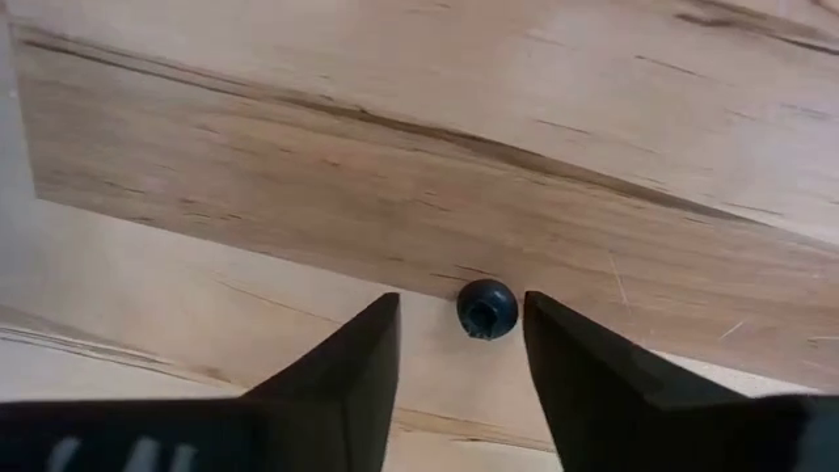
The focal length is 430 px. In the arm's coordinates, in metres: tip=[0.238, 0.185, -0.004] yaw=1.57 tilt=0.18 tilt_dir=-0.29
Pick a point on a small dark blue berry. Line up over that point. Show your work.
Small dark blue berry: pixel (485, 308)
Spot straight below the gripper: (468, 308)
Gap right in the picture ≈ 0.004 m
Gap up in the picture ≈ 0.000 m
Picture right, in the arm's axes = (cos(yaw), sin(yaw)) = (cos(1.57), sin(1.57)) = (0.001, 1.000)
Picture up, in the arm's axes = (-sin(yaw), cos(yaw)) = (-1.000, 0.001)
Move = gap right × picture right + gap up × picture up = 0.004 × (0.001, 1.000) + 0.000 × (-1.000, 0.001) = (0.000, 0.004) m
New position = tip + move = (0.238, 0.185) + (0.000, 0.004) = (0.238, 0.189) m
Distance to move = √(0.000² + 0.004²) = 0.004 m
Already lined up (within 0.02 m)? 0.004 < 0.02, so yes
